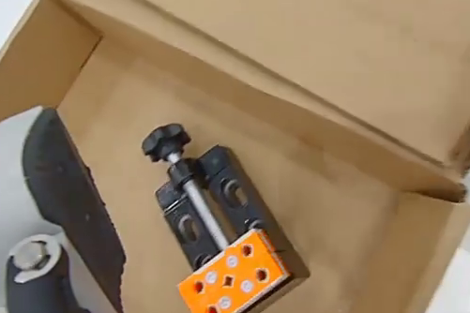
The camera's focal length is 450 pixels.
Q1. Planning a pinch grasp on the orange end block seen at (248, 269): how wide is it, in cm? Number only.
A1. 3.1

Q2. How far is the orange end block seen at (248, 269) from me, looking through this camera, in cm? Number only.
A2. 24.5

